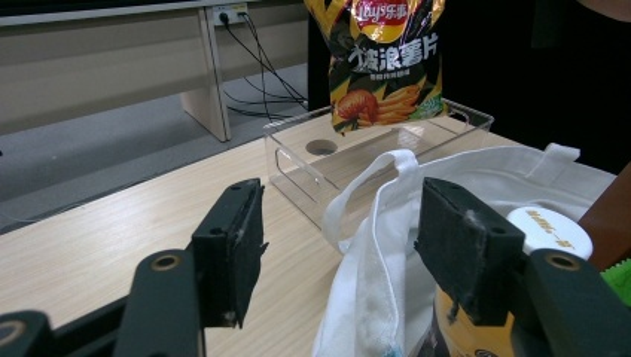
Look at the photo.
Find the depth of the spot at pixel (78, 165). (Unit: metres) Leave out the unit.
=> 1.589
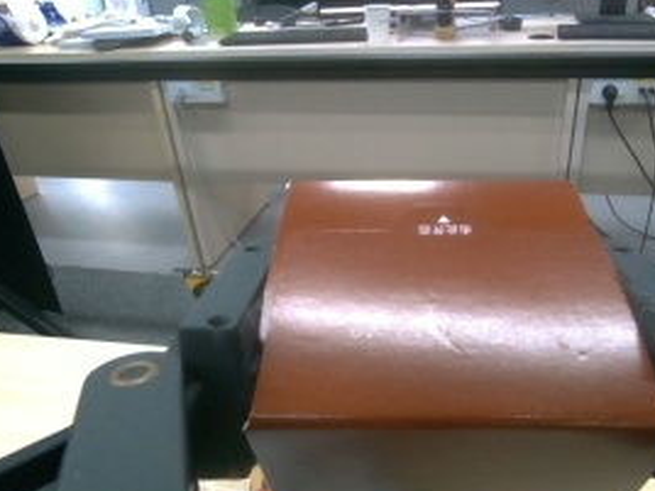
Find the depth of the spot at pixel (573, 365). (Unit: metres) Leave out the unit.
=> 0.068
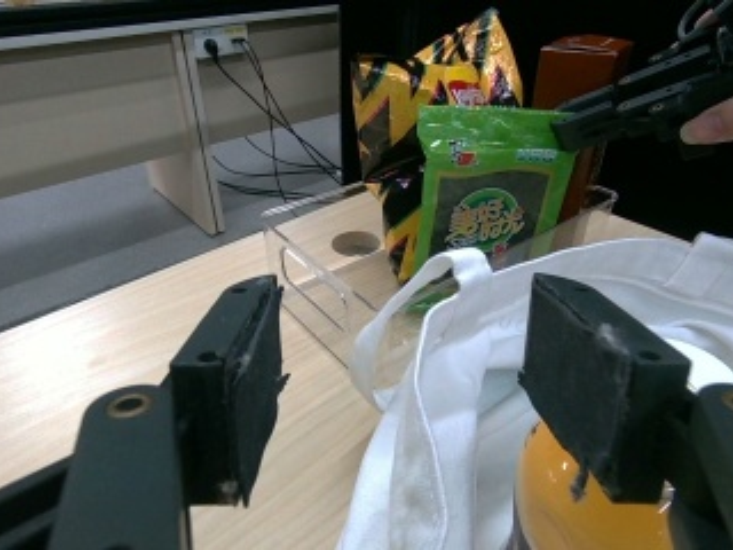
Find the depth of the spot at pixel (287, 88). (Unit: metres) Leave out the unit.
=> 1.703
